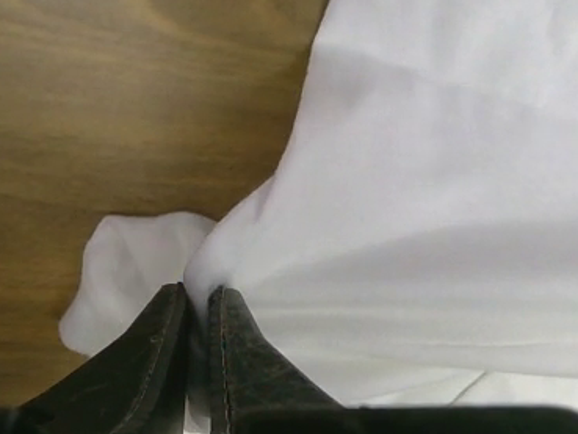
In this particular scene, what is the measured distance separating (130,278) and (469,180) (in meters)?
0.099

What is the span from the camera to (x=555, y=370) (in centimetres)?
18.4

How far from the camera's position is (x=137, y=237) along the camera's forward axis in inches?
7.10

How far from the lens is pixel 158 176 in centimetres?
17.9

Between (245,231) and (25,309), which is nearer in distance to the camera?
(245,231)

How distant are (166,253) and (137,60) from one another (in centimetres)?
5.6

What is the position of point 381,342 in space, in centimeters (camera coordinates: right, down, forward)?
(2.5, 3.4, 16.9)

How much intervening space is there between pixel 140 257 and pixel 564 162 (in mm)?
120

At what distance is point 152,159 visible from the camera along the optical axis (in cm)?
17.7

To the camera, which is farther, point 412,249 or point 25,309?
point 25,309

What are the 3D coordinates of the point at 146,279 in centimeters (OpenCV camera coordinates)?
(-4.3, 1.9, 18.0)

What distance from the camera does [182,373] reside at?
0.115m

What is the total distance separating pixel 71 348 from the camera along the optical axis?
0.623 ft

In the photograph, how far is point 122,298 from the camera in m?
0.179

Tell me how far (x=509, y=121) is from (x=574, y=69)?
0.066 ft

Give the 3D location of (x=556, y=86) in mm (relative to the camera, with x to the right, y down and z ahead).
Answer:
(68, -33, 164)

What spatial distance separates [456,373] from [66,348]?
121mm

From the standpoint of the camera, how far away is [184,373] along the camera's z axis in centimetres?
11.8

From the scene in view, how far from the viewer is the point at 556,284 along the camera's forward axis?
0.565 feet

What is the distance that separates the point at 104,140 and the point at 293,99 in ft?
0.183
